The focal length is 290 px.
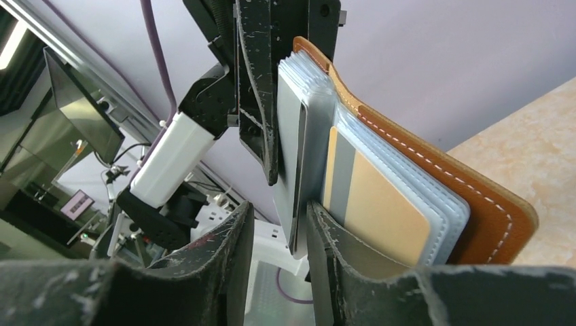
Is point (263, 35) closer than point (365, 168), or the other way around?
point (365, 168)

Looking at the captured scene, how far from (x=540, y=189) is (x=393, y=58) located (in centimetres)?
34.0

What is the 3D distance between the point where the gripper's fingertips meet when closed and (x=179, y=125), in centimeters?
24.3

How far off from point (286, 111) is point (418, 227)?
0.09 metres

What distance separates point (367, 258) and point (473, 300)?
4.8 cm

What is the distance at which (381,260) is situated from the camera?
75 millimetres

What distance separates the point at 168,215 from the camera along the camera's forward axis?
1.457 ft

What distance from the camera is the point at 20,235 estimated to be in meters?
3.95

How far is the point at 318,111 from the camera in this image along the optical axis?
119mm

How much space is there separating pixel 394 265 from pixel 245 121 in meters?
0.17

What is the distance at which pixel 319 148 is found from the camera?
12.8 centimetres

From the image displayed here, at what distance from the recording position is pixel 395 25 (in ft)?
1.83

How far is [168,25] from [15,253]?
5.04 metres

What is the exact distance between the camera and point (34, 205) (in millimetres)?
3912

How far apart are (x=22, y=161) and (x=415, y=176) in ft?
17.03

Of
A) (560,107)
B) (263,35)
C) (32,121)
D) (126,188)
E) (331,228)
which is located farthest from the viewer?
(32,121)

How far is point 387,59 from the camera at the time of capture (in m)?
0.59

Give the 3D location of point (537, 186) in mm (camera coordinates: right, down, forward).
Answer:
(382, 33, 444)

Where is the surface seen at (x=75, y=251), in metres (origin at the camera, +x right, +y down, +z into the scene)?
(-2.905, 1.180, 3.956)

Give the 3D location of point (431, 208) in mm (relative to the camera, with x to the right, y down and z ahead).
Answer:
(36, 11, 73)

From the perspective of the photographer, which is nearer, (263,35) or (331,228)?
(331,228)

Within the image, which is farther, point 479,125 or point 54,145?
point 54,145

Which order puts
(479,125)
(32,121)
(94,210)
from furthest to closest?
1. (32,121)
2. (94,210)
3. (479,125)

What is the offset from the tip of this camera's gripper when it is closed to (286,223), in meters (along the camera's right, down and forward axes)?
(0.003, 0.014, 0.027)

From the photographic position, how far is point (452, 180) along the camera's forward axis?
0.07 metres

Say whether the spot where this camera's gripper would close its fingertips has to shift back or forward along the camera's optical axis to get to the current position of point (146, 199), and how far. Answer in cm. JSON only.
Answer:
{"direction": "forward", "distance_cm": 27.3}

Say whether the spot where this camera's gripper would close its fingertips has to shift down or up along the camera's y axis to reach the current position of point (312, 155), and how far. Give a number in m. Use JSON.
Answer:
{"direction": "up", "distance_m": 0.025}
